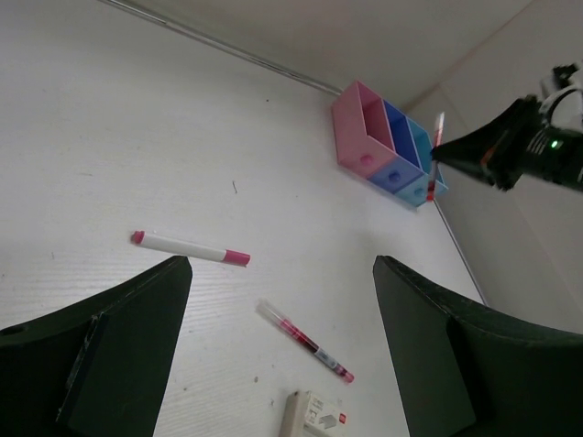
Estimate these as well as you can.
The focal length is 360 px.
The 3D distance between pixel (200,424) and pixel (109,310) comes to 0.25 meters.
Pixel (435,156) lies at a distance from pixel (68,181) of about 0.43 meters.
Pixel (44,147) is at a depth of 0.32 meters.
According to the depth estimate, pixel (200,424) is 0.29 meters from the camera.
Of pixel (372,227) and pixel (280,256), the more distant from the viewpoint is pixel (372,227).
